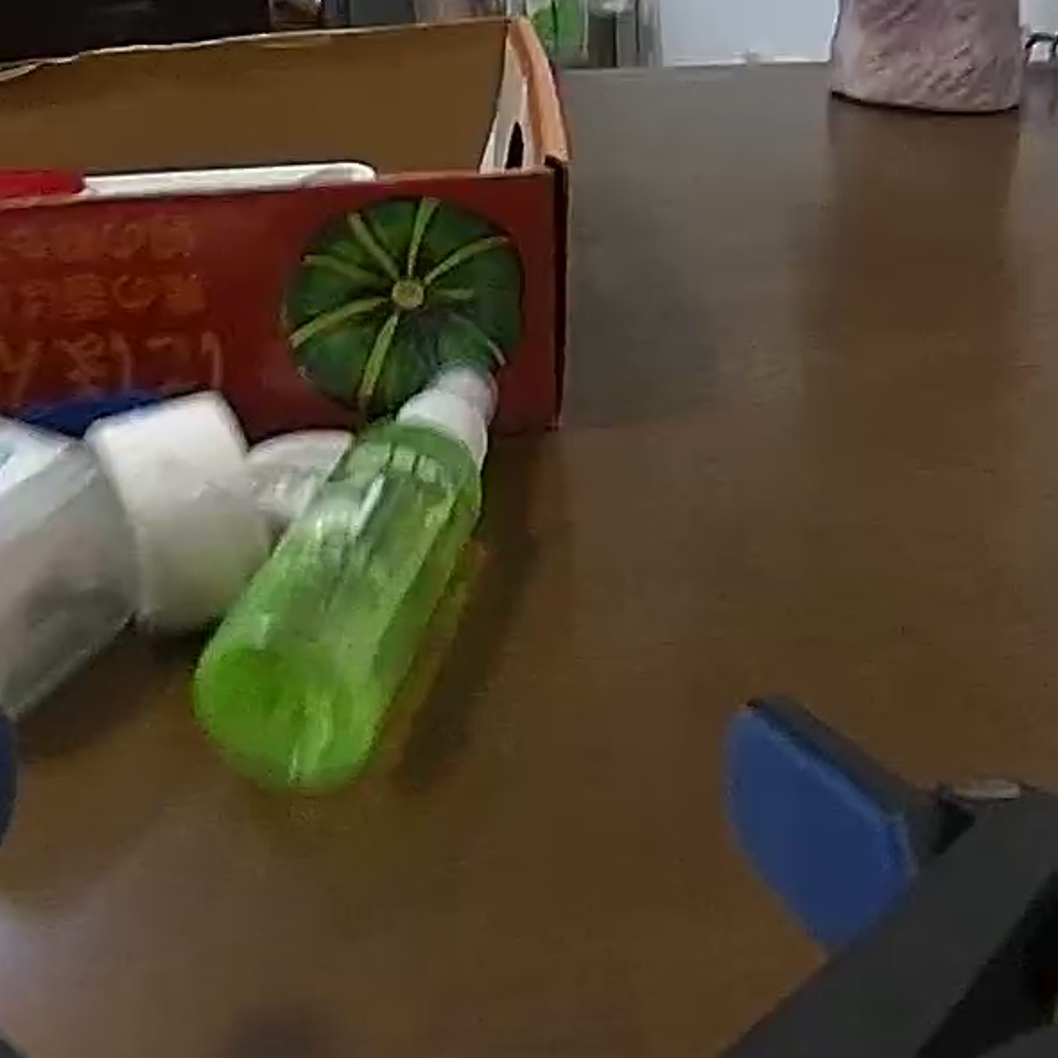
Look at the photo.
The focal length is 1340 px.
With the green spray bottle at (298, 678) as the destination, does the red cardboard box at (318, 307) travel closer to the camera or farther from the camera?
Closer
Can you confirm whether the green spray bottle at (298, 678) is narrower than 2 inches?
Yes
Which vertical direction in the frame gets the green spray bottle at (298, 678) over to the red cardboard box at (318, 307)?
Up
Which way should someone move the green spray bottle at (298, 678) so it appears centred left-to-right in the photo, with the camera unchanged?
Right
